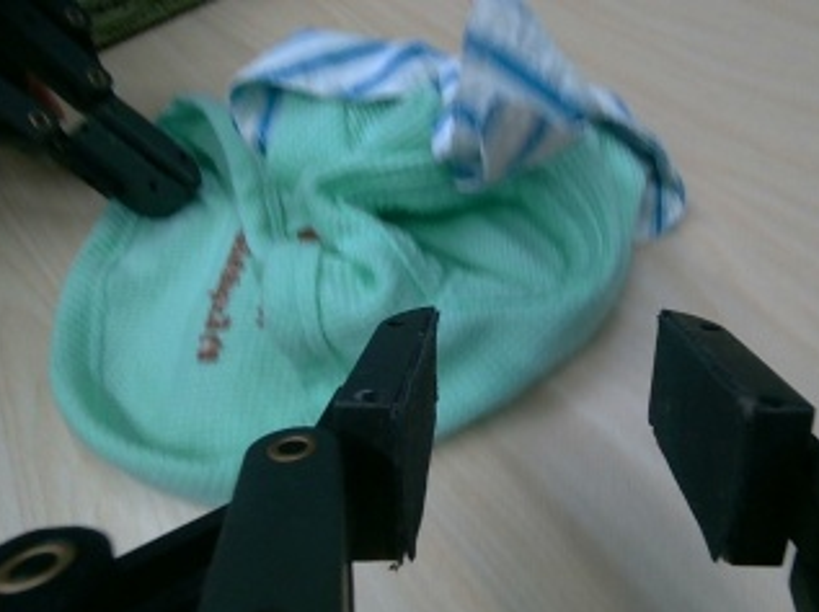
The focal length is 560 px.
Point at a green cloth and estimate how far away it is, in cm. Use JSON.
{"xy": [331, 272], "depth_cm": 16.7}
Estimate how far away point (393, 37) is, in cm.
28.3
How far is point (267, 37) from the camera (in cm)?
29.6
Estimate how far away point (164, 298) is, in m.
0.201
